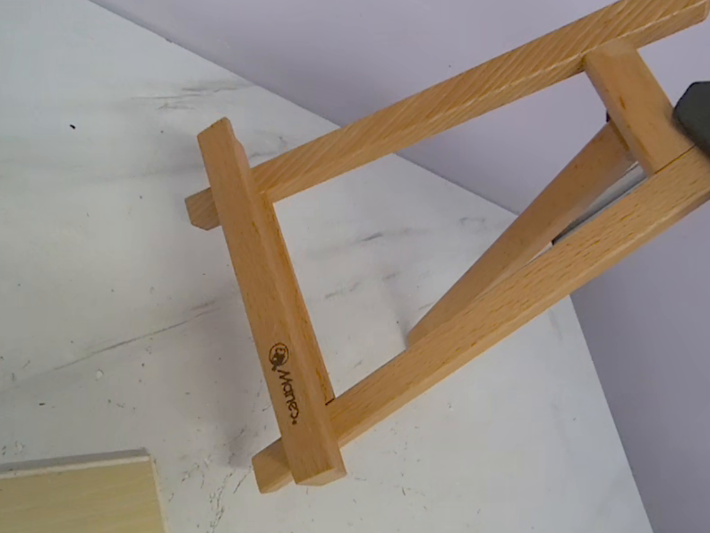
Depth to the surface at column 648, row 417, please. Answer in a sentence.
From the lens, the surface at column 648, row 417 is about 692 millimeters away.

Say how far the surface at column 98, row 318 is from the surface at column 136, row 426. Answer in a sentence.
The segment joining the surface at column 98, row 318 and the surface at column 136, row 426 has a length of 61 millimeters.

what depth is the surface at column 98, row 318 at
Answer in a sentence.
Looking through the camera, the surface at column 98, row 318 is about 319 millimeters away.

Order the surface at column 416, row 62 and the surface at column 282, row 531 by distance to the camera: which is closest? Answer in a sentence.
Between the surface at column 416, row 62 and the surface at column 282, row 531, the one more in the foreground is the surface at column 282, row 531.

